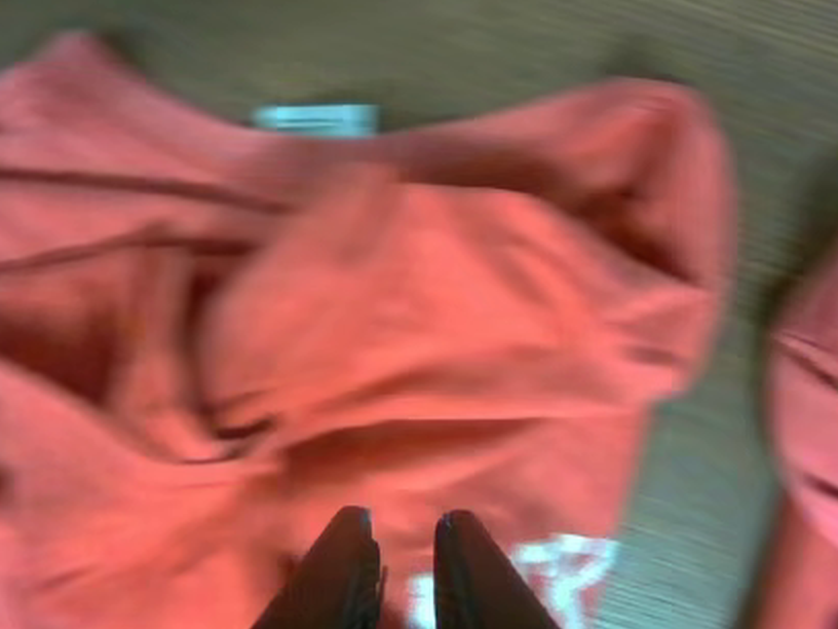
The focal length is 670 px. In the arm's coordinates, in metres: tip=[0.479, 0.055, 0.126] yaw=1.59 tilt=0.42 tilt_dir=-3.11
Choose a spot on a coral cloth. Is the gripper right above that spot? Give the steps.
Coral cloth: at (146, 329)
Going straight down, the gripper lands at: (405, 407)
Offset right in the image ≈ -0.072 m
Offset up in the image ≈ 0.024 m
Image right, in the arm's axes = (cos(yaw), sin(yaw)) = (cos(1.59), sin(1.59)) = (-0.019, 1.000)
Image up, in the arm's axes = (-sin(yaw), cos(yaw)) = (-1.000, -0.019)
Move = offset right × image right + offset up × image up = -0.072 × (-0.019, 1.000) + 0.024 × (-1.000, -0.019) = (-0.023, -0.072) m
Goal = tip + move = (0.479, 0.055) + (-0.023, -0.072) = (0.456, -0.017) m
Length of the move = √((-0.023)² + (-0.072)²) = 0.076 m
Lined up (within 0.02 m)? 0.076 ≥ 0.02, so no
